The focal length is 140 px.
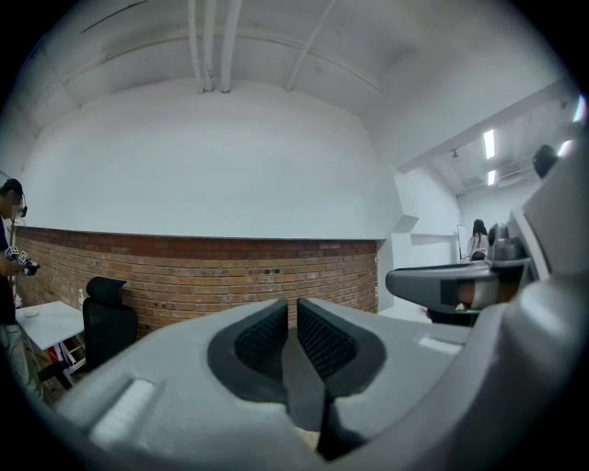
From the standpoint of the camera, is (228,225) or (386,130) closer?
(228,225)

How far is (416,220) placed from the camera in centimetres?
120.6

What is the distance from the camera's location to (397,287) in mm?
110

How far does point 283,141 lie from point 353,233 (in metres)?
0.951

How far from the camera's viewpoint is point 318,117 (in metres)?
1.205

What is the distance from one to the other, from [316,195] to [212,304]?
1.080 m

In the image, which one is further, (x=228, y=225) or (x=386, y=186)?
(x=386, y=186)

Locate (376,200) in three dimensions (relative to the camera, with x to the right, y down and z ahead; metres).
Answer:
(0.837, -0.337, 1.284)

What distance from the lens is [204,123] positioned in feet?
2.612

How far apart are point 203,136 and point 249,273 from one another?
1.059 m

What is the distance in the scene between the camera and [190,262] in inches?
30.87

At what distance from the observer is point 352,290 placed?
1186 mm

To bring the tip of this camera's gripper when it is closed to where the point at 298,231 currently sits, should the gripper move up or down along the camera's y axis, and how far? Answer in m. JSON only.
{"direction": "up", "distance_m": 0.063}

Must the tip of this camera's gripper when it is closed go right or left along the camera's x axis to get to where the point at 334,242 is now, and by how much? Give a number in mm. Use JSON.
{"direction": "right", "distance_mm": 336}

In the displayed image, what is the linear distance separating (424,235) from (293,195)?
237.8 cm

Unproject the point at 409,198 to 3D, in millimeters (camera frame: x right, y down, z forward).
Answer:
(1178, -358, 1177)

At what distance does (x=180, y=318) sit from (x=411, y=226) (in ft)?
7.339

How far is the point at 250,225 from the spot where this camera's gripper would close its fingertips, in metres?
0.778

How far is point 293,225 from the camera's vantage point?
92.5 cm

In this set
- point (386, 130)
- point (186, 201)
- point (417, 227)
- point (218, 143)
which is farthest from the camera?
point (417, 227)

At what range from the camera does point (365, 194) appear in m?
1.232

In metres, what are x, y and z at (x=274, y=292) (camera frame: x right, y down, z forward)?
(-0.148, 0.437, 0.951)

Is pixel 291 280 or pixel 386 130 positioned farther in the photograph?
pixel 386 130

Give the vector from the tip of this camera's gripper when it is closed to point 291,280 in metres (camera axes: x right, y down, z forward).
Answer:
(-0.037, 0.302, 0.897)

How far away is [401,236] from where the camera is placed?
4.167 feet

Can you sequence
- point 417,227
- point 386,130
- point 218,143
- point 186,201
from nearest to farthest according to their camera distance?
1. point 186,201
2. point 218,143
3. point 386,130
4. point 417,227

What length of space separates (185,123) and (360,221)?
5.452ft
